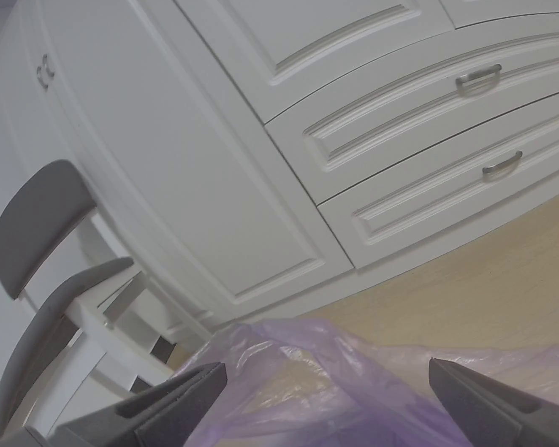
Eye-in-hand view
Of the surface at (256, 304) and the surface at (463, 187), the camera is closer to the surface at (463, 187).
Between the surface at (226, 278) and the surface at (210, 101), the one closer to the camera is the surface at (210, 101).
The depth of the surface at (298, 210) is 44.8 centimetres.
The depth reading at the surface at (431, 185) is 36.7 centimetres.
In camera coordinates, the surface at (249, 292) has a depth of 57.9 centimetres.
